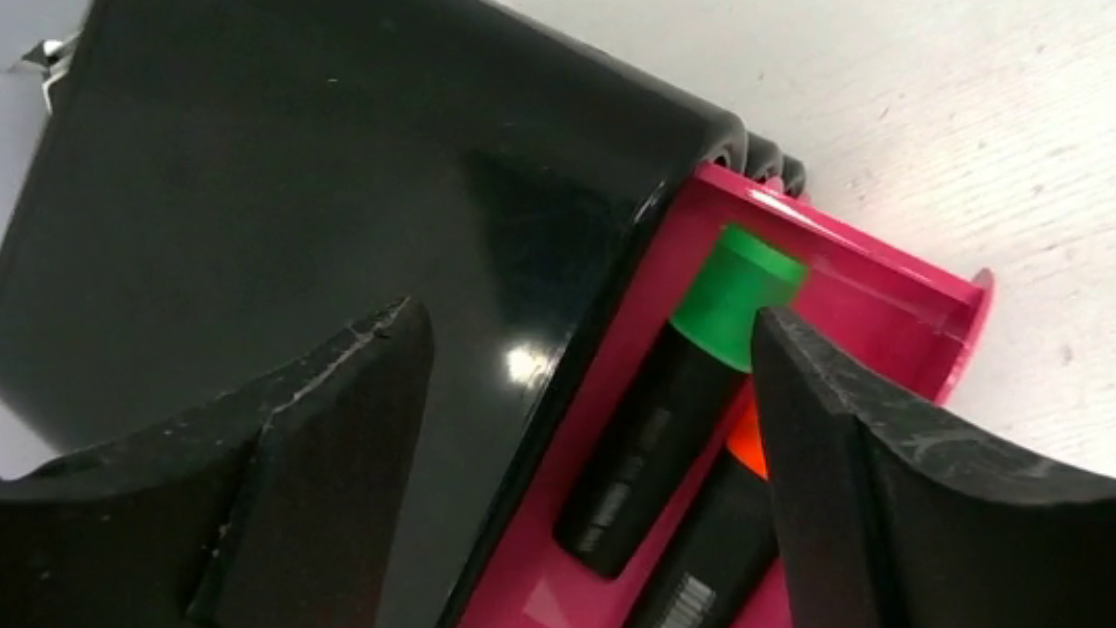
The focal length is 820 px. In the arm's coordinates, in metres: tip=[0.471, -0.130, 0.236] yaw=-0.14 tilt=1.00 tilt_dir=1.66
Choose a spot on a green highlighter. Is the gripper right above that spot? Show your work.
Green highlighter: pixel (685, 384)
Where the gripper would land: (693, 314)
Gap right in the picture ≈ -0.003 m
Gap up in the picture ≈ -0.019 m
Picture right, in the arm's axes = (cos(yaw), sin(yaw)) = (cos(-0.14), sin(-0.14)) = (0.990, -0.140)
Picture up, in the arm's axes = (-sin(yaw), cos(yaw)) = (0.140, 0.990)
Move = gap right × picture right + gap up × picture up = -0.003 × (0.990, -0.140) + (-0.019) × (0.140, 0.990) = (-0.006, -0.018) m
New position = tip + move = (0.471, -0.130) + (-0.006, -0.018) = (0.465, -0.148) m
Distance to move = √((-0.006)² + (-0.018)²) = 0.019 m
Lined up (within 0.02 m)? 0.019 < 0.02, so yes
